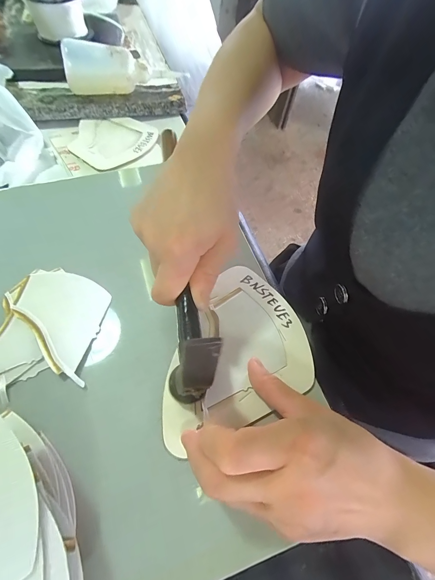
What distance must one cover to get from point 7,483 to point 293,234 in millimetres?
1347

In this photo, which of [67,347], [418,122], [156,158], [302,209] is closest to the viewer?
[418,122]

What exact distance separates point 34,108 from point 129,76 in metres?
0.15

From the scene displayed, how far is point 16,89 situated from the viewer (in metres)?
0.45

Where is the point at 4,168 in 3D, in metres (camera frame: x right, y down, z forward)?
(-0.261, -0.149, 0.353)

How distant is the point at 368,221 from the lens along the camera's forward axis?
0.19 meters

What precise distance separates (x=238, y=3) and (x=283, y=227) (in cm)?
182.8

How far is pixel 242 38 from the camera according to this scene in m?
0.28

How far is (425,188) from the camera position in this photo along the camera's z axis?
0.17m

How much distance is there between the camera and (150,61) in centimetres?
55.1

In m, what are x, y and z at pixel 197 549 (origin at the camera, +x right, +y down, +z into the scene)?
(-0.013, 0.166, 0.184)

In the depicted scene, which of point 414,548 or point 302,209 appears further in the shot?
point 302,209

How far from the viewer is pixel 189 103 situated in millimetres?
488

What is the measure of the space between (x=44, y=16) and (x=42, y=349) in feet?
1.93

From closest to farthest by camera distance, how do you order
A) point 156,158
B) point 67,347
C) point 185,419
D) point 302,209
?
point 185,419, point 67,347, point 156,158, point 302,209

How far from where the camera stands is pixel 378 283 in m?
0.19

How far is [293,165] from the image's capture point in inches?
67.28

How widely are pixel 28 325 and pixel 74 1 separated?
566 millimetres

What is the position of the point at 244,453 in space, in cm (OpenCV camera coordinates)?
(1.4, 8.2, 14.4)

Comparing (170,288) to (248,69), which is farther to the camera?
(248,69)

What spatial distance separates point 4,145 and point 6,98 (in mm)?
57

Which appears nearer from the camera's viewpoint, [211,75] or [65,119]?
[211,75]

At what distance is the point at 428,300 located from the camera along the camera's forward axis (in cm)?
16.5
